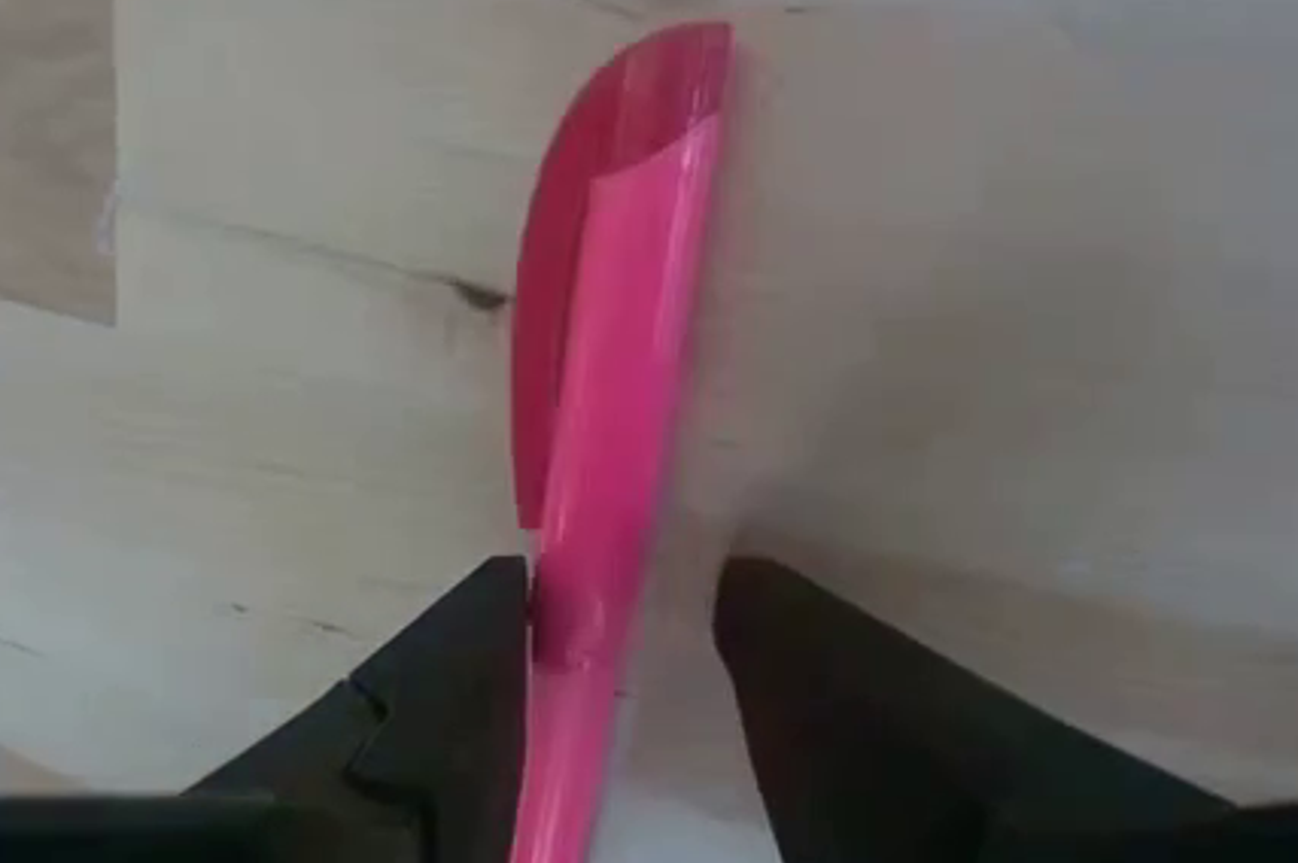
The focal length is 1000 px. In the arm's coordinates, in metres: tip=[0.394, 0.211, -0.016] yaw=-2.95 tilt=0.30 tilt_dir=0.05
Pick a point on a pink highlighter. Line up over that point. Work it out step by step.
Pink highlighter: pixel (612, 241)
Where the gripper would land: (637, 594)
Gap right in the image ≈ -0.003 m
Gap up in the image ≈ 0.039 m
Image right, in the arm's axes = (cos(yaw), sin(yaw)) = (cos(-2.95), sin(-2.95)) = (-0.982, -0.190)
Image up, in the arm's axes = (-sin(yaw), cos(yaw)) = (0.190, -0.982)
Move = gap right × image right + gap up × image up = -0.003 × (-0.982, -0.190) + 0.039 × (0.190, -0.982) = (0.010, -0.038) m
New position = tip + move = (0.394, 0.211) + (0.010, -0.038) = (0.404, 0.173) m
Distance to move = √(0.010² + (-0.038)²) = 0.039 m
Lined up before moving (within 0.02 m)? 0.039 ≥ 0.02, so no
